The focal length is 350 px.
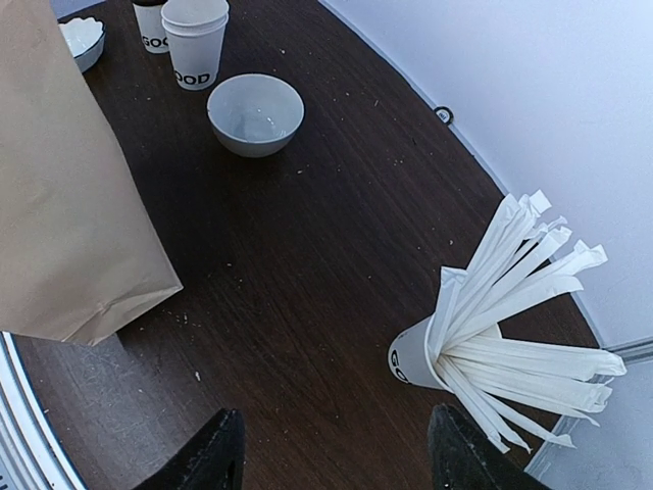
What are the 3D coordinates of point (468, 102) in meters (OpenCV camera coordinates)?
(0.236, -0.241, 0.533)

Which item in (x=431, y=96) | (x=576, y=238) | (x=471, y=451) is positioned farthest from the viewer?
(x=431, y=96)

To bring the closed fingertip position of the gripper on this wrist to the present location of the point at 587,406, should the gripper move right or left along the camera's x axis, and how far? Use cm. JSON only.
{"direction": "right", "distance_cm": 15.7}

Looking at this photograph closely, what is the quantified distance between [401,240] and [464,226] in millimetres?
112

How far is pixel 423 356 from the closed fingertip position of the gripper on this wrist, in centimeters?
20.5

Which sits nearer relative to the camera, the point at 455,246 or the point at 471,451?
the point at 471,451

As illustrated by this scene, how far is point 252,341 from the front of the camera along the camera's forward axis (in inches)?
13.57

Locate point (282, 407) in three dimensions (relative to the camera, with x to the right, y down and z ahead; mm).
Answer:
(-51, 169, 326)

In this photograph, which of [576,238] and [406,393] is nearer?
[406,393]

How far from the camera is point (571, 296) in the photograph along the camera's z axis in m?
0.492

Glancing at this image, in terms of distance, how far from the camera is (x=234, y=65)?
48.6cm

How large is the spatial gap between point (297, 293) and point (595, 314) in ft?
1.749

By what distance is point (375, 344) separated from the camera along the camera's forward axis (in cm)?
37.8

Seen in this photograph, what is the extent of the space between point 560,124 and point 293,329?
0.471 metres

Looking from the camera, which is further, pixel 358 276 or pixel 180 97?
pixel 180 97

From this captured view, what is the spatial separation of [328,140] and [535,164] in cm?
33.7

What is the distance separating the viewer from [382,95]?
53.9 centimetres

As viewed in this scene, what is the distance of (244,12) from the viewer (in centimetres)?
55.0

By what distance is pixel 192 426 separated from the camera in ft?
0.966

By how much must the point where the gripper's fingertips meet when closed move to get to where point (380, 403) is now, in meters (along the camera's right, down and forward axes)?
(0.052, 0.123, 0.261)

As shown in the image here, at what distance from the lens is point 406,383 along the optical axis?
0.369m

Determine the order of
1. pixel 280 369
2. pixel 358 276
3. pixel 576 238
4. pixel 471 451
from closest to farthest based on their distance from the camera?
1. pixel 471 451
2. pixel 280 369
3. pixel 358 276
4. pixel 576 238

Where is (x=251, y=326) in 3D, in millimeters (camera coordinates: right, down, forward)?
(-84, 88, 351)

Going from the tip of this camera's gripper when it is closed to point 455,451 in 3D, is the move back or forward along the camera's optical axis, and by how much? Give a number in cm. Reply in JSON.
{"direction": "back", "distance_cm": 1.9}

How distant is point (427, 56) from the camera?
0.548 meters

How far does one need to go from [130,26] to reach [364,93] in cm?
45.2

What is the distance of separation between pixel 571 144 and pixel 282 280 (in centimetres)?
45.7
